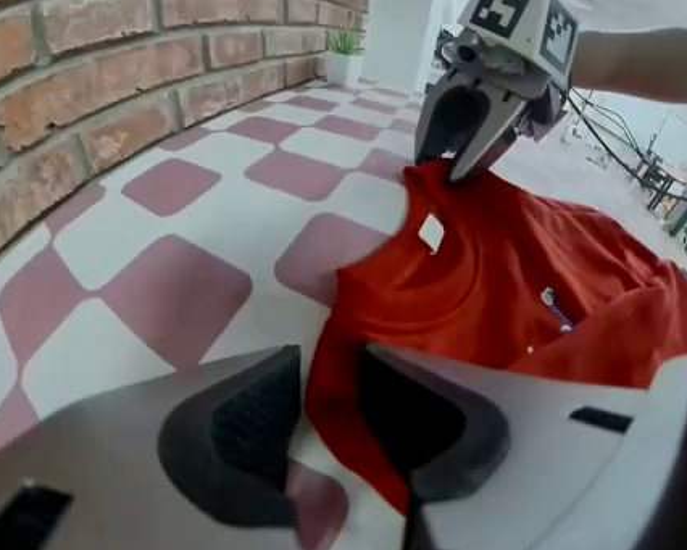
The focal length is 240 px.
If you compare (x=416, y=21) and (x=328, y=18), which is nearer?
(x=328, y=18)

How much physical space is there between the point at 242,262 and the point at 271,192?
72 mm

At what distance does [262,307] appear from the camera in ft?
0.425

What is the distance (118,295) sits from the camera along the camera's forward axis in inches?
4.47

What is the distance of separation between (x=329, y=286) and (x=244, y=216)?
83mm

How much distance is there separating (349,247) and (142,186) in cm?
19.0

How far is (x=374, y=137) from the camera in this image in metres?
0.274

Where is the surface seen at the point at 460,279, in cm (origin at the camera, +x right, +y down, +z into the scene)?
(7.3, 0.5, 14.7)

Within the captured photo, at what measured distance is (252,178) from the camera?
7.58 inches

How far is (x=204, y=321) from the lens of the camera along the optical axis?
119mm

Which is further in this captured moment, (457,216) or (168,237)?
(457,216)

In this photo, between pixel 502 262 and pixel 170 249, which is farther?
pixel 502 262

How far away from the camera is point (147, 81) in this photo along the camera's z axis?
15.4 centimetres

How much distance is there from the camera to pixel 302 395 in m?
0.112

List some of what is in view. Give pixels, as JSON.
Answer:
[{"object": "brick wall", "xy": [20, 28]}]

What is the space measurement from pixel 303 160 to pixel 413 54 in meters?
0.724

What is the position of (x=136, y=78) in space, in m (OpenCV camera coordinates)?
(-0.205, -0.184, 0.141)

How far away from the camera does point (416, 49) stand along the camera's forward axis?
0.550 metres
